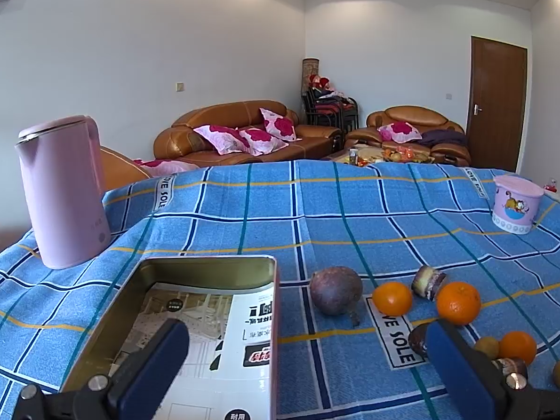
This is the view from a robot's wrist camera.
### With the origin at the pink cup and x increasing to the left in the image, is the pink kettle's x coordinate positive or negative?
positive

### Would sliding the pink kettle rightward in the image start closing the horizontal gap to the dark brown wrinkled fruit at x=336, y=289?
yes

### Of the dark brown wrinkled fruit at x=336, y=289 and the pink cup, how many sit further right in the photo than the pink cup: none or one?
none

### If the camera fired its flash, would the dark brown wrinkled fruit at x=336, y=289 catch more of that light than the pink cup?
yes

